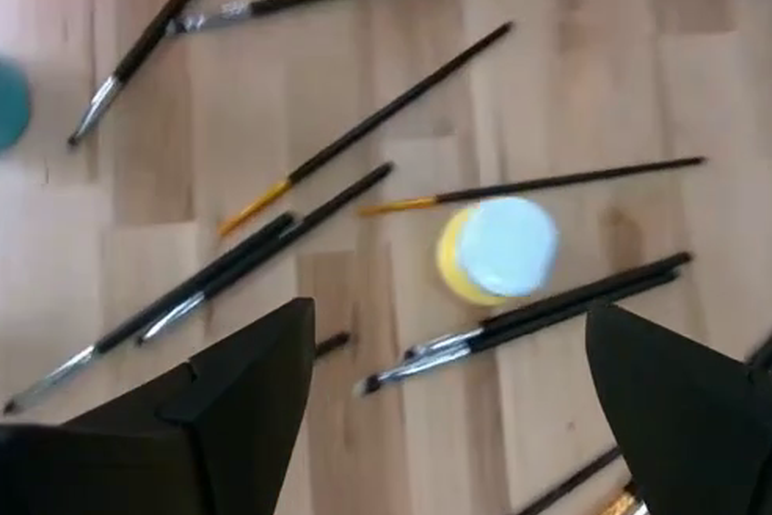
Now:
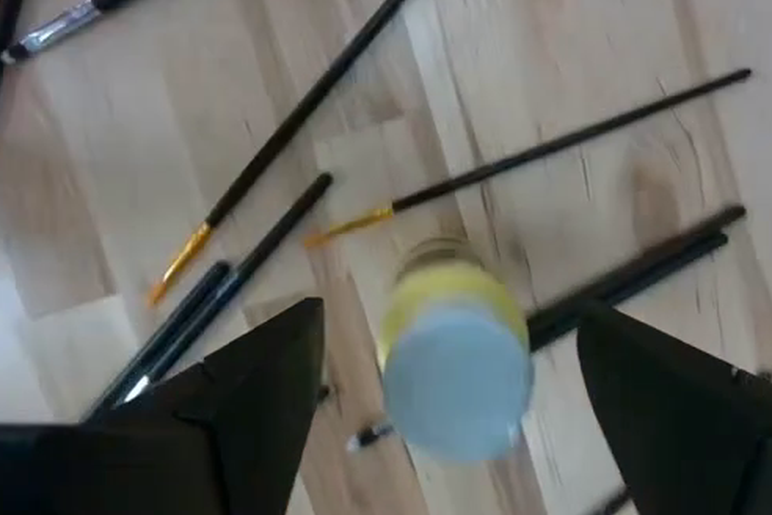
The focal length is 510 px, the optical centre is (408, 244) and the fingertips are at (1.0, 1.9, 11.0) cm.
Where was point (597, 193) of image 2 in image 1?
[586, 223]
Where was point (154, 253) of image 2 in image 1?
[235, 194]
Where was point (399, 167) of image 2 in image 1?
[444, 170]
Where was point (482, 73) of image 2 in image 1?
[517, 118]
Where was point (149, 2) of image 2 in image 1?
[288, 17]
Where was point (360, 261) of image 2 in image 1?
[399, 235]
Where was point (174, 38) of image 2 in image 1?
[299, 46]
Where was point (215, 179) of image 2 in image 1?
[302, 149]
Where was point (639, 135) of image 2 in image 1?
[621, 188]
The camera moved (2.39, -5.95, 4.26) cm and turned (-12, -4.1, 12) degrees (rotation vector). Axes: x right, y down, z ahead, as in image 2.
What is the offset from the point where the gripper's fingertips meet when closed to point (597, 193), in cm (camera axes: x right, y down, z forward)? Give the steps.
In image 1: (586, 223)
Lens distortion: small
Without the rotation = (586, 223) rotated by (12, 4.1, -12) degrees = (615, 68)
Disparity in y = 68 - 193 = -125 px
Pixels from centre = 68 - 244 = -176 px
Depth = (focal length * move down - pixels from centre * move ahead) / disparity = (510 * (-5.95) - (-176) * 4.26) / (-125) = (-3034.5 - (-749.76)) / (-125) = -2284.74 / (-125) = 18.3 cm
Right of the camera = (x - centre x) * depth / focal length = (597 - 408) * 18.3 / 510 = 6.8 cm
Down from the camera = (y - centre y) * depth / focal length = (193 - 244) * 18.3 / 510 = -1.8 cm
Offset = (right, down, depth) - fingertips = (6.8, -1.8, 18.3) - (1.0, 1.9, 11.0) = (5.8, -3.7, 7.3) cm
Is that point where the fingertips would close? no
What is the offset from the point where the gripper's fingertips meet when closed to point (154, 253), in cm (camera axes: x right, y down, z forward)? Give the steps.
In image 1: (235, 194)
Lens distortion: small
Without the rotation = (235, 194) rotated by (12, 4.1, -12) degrees = (251, 120)
Disparity in y = 120 - 253 = -133 px
Pixels from centre = 120 - 244 = -124 px
Depth = (focal length * move down - pixels from centre * move ahead) / disparity = (510 * (-5.95) - (-124) * 4.26) / (-133) = (-3034.5 - (-528.24)) / (-133) = -2506.26 / (-133) = 18.8 cm
Right of the camera = (x - centre x) * depth / focal length = (154 - 408) * 18.8 / 510 = -9.4 cm
Down from the camera = (y - centre y) * depth / focal length = (253 - 244) * 18.8 / 510 = 0.3 cm
Offset = (right, down, depth) - fingertips = (-9.4, 0.3, 18.8) - (1.0, 1.9, 11.0) = (-10.4, -1.6, 7.8) cm
Is that point where the fingertips would close? no
